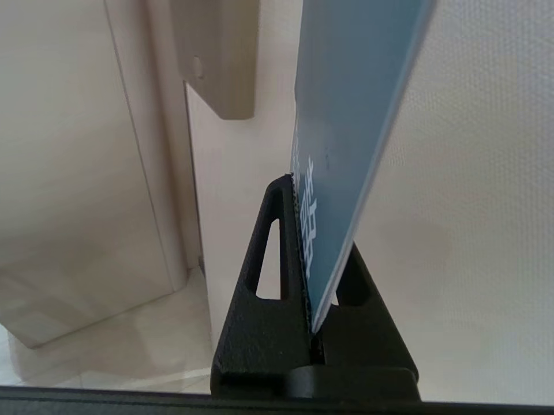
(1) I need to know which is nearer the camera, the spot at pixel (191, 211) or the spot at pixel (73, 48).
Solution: The spot at pixel (73, 48)
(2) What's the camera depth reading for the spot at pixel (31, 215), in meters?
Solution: 0.677m
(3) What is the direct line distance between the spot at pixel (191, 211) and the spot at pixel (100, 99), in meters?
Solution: 0.379m
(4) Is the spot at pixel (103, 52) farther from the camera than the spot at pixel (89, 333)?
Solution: No
